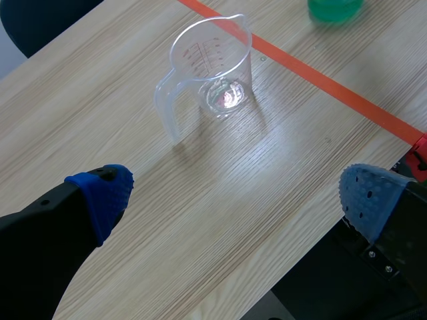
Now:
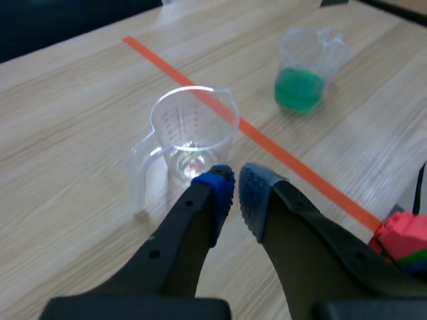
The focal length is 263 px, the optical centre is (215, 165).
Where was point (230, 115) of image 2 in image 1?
[246, 40]
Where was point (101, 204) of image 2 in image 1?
[147, 141]
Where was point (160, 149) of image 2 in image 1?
[180, 83]
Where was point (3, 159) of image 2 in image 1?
[73, 114]
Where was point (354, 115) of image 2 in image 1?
[409, 13]
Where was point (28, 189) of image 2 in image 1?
[93, 135]
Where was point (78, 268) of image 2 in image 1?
[134, 190]
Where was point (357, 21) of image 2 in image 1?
out of view
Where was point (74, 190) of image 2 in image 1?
[126, 132]
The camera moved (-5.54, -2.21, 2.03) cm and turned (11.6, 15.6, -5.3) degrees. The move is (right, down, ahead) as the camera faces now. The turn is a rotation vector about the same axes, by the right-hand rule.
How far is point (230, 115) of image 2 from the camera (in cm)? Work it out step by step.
Same point in image 1: (246, 40)
Lens distortion: small
With the camera's turn undone = (246, 40) rotated by (-11.6, -15.6, 5.3) degrees = (182, 100)
Shift in x = 182 - 230 = -48 px
Pixels from centre = 182 - 215 = -33 px
Depth = (focal length * move right - pixels from centre * move ahead) / shift = (263 * (-5.54) - (-33) * 2.03) / (-48) = (-1457.02 - (-66.99)) / (-48) = -1390.03 / (-48) = 29.0 cm
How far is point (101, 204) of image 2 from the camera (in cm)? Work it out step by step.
Same point in image 1: (147, 141)
Lens distortion: small
With the camera's turn undone = (147, 141) rotated by (-11.6, -15.6, 5.3) degrees = (63, 184)
Shift in x = 63 - 101 = -38 px
Pixels from centre = 63 - 215 = -152 px
Depth = (focal length * move right - pixels from centre * move ahead) / shift = (263 * (-5.54) - (-152) * 2.03) / (-38) = (-1457.02 - (-308.56)) / (-38) = -1148.46 / (-38) = 30.2 cm
